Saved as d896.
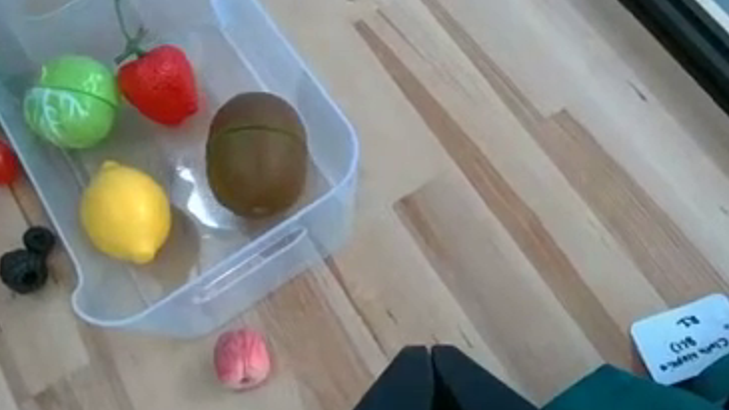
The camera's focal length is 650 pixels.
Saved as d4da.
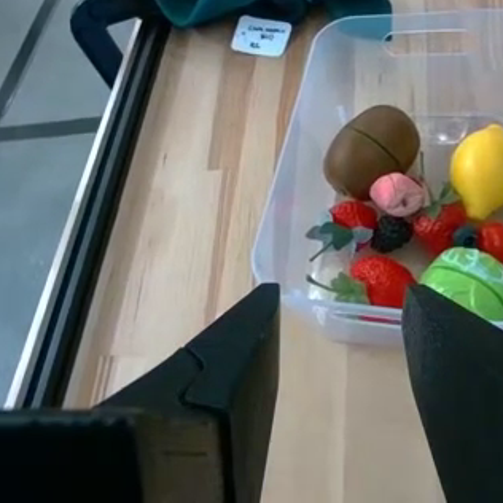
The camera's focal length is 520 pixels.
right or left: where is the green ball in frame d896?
left
